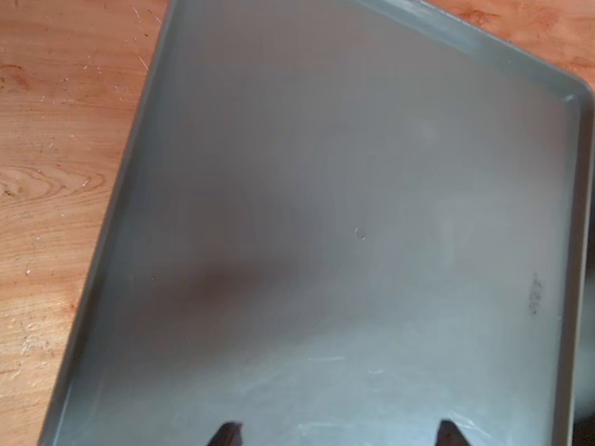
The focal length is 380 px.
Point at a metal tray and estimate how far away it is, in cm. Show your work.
Pixel: (333, 287)
Endpoints: (111, 203), (575, 341)
Apparent size = √((575 − 111)² + (341 − 203)²) = 484 px
Physical size ≈ 19.9 cm
Depth = focal length × physical size ÷ apparent size = 380 × 19.9 ÷ 484 = 15.6 cm
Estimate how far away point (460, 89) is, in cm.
17.3
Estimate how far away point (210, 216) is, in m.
0.135
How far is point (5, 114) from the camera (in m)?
0.289
